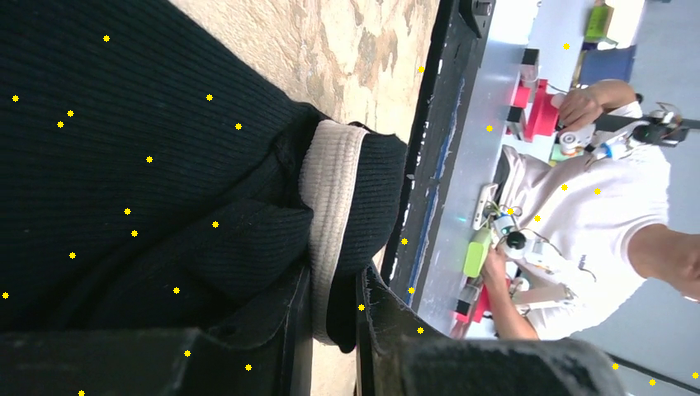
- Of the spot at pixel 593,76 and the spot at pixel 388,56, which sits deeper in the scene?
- the spot at pixel 593,76
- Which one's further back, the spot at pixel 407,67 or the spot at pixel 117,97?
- the spot at pixel 407,67
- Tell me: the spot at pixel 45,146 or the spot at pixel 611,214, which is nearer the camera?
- the spot at pixel 45,146
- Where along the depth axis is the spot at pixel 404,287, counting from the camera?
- 12.9 inches
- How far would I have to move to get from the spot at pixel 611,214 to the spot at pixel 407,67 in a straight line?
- 39.6 inches
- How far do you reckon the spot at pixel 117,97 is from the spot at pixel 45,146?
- 0.6 inches
